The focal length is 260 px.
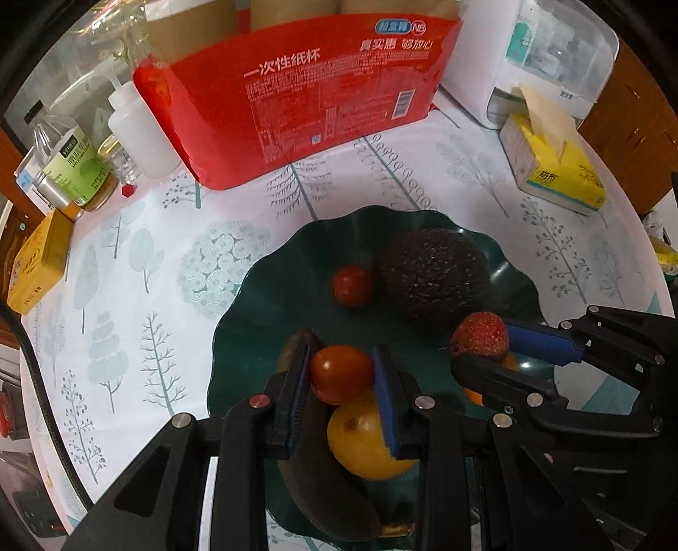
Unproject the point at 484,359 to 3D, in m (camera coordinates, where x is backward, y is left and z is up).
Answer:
(-0.101, -0.067, -0.033)

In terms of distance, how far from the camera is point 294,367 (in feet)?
0.321

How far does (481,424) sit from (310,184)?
0.719ft

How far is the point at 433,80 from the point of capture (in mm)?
194

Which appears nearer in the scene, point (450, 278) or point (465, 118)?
point (450, 278)

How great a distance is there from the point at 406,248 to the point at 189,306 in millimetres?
167

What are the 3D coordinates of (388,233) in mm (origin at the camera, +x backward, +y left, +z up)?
(-180, -36, 38)

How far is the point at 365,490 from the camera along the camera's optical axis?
0.131m

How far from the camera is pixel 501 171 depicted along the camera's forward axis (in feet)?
0.753

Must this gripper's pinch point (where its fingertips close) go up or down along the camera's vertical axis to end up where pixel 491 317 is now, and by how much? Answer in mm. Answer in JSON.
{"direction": "up", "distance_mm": 20}

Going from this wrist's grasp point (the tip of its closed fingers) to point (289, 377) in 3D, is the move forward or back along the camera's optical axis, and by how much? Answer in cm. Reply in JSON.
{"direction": "back", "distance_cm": 3.9}

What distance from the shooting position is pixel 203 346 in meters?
0.173

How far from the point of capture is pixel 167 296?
7.39 inches

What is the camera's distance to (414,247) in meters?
0.138

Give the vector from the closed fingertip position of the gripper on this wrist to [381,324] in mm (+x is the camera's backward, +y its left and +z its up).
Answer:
(-39, -29, 11)

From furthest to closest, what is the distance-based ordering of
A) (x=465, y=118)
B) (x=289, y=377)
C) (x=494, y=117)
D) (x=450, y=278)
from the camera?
(x=465, y=118)
(x=494, y=117)
(x=450, y=278)
(x=289, y=377)

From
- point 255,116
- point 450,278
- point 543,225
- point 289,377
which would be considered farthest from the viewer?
point 543,225

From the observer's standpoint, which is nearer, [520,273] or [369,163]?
[520,273]

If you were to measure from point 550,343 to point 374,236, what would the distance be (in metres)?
0.132

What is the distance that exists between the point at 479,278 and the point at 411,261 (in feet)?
0.133

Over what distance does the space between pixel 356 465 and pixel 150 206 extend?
30.3 centimetres

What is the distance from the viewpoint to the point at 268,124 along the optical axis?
6.67 inches

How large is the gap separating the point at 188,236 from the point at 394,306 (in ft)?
0.615

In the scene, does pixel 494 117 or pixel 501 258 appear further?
pixel 494 117

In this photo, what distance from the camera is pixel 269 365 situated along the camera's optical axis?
157 mm

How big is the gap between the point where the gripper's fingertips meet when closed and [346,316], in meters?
0.044

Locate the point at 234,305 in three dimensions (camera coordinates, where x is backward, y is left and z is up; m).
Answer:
(-0.157, 0.066, -0.012)
